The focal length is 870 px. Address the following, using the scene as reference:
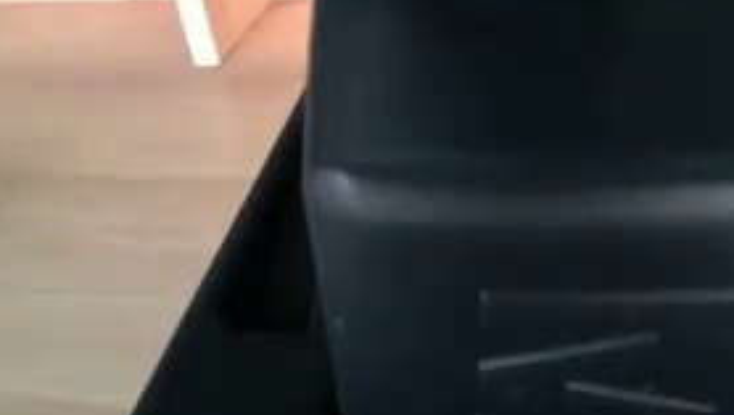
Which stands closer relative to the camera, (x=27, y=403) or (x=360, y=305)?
(x=360, y=305)

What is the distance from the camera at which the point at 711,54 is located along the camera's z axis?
0.055m

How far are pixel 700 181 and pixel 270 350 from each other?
44mm

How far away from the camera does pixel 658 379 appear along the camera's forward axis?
0.062m

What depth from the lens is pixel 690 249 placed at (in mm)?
53

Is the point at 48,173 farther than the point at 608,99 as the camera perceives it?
Yes

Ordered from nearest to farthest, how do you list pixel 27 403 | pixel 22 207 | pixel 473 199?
pixel 473 199, pixel 27 403, pixel 22 207

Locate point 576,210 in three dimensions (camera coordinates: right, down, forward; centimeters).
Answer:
(1.3, 0.0, 5.1)

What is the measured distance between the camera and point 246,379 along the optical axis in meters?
0.078

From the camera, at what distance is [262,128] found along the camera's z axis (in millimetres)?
482

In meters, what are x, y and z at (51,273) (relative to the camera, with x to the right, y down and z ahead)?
(-0.144, 0.029, 0.418)

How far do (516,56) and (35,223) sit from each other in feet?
1.419

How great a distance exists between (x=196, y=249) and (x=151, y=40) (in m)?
0.233

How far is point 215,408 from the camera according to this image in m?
0.077

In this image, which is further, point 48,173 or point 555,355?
point 48,173

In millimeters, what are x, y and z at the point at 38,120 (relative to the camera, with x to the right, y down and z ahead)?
(-196, -54, 533)

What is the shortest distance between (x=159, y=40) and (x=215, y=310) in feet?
1.748

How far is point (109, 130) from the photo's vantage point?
51.2cm

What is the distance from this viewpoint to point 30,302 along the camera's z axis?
15.91 inches

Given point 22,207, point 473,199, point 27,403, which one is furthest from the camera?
point 22,207

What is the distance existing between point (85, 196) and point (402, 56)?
16.99 inches

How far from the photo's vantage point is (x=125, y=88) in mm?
548

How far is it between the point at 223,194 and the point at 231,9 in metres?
0.173
